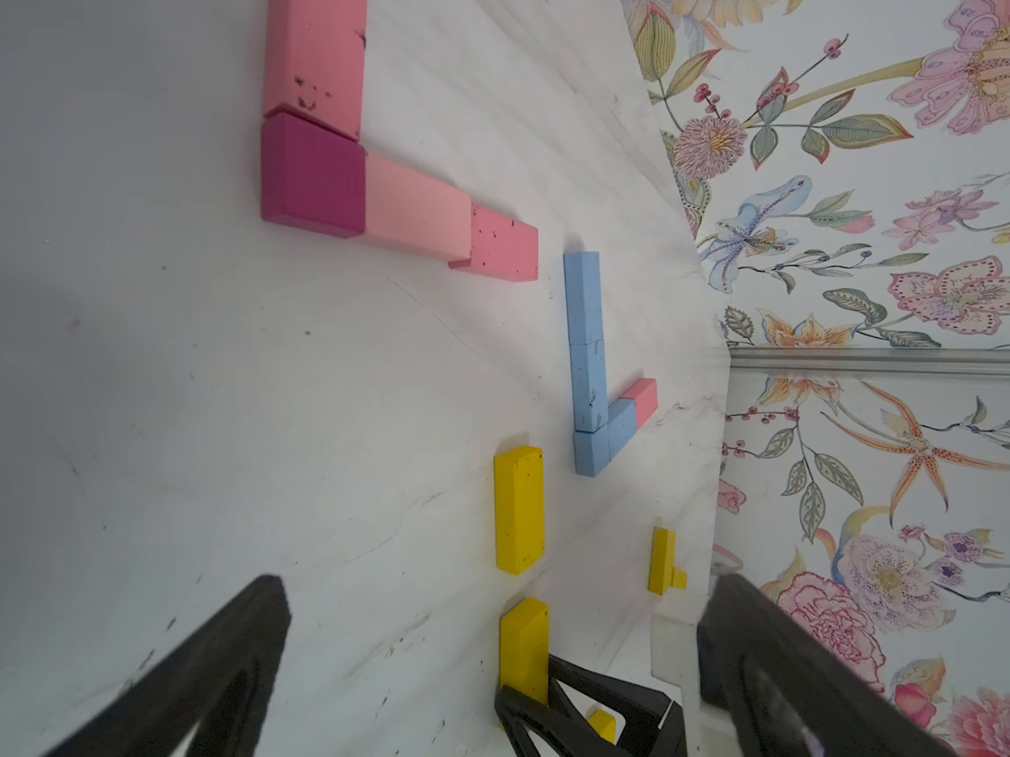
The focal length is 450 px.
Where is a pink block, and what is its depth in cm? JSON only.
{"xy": [315, 48], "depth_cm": 14.4}
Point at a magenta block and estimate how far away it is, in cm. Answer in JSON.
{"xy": [310, 160], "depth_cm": 14.4}
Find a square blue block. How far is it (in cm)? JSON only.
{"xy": [592, 455], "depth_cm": 31.9}
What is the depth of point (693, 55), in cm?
46.6
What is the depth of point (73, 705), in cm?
11.1
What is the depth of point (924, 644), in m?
0.602
